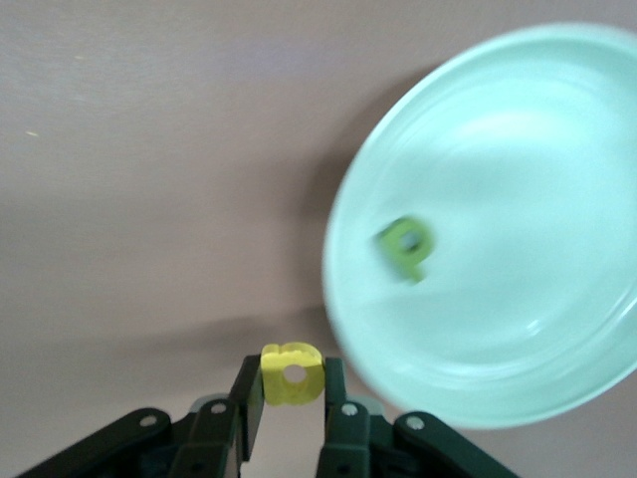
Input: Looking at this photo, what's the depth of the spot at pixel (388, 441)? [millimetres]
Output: 109
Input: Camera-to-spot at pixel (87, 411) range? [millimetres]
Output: 212
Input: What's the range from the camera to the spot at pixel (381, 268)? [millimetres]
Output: 200
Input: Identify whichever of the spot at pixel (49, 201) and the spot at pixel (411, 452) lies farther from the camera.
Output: spot at pixel (49, 201)
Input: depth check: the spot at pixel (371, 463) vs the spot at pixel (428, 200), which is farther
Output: spot at pixel (428, 200)
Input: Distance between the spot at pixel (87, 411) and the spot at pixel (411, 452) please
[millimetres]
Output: 193
